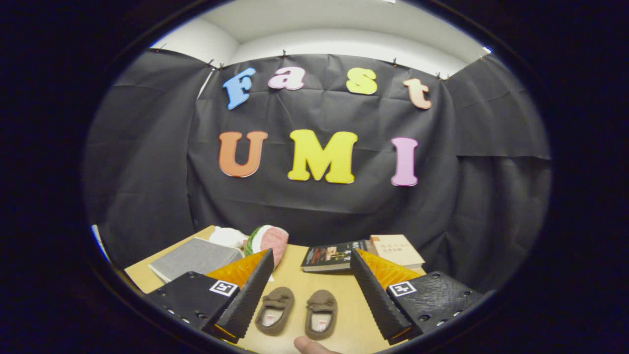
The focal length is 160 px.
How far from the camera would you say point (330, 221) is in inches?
33.35

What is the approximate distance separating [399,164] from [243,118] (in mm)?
980

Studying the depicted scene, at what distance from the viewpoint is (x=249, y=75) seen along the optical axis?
31.02 inches

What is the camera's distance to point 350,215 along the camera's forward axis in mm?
832

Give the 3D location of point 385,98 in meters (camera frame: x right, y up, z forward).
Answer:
(0.395, 0.552, 0.756)

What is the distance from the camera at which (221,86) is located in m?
0.798

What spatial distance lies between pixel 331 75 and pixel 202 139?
38.03 inches

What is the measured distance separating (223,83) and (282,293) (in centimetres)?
146.4

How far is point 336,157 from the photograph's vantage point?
0.826 metres

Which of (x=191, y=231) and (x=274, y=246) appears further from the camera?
(x=191, y=231)

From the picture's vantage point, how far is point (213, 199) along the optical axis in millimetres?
865

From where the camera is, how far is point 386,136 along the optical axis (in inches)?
31.00

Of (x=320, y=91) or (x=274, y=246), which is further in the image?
(x=320, y=91)

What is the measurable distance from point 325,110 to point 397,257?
875 mm

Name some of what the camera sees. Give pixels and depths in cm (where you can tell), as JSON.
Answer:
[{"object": "wooden table", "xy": [354, 314]}, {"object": "tan book", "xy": [397, 250], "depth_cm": 50.4}, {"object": "dark book", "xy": [331, 256], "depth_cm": 54.8}]

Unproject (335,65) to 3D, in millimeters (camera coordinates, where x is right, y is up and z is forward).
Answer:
(108, 851, 751)

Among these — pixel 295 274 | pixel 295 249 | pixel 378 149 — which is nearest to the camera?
pixel 295 274

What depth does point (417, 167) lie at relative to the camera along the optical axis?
778 millimetres
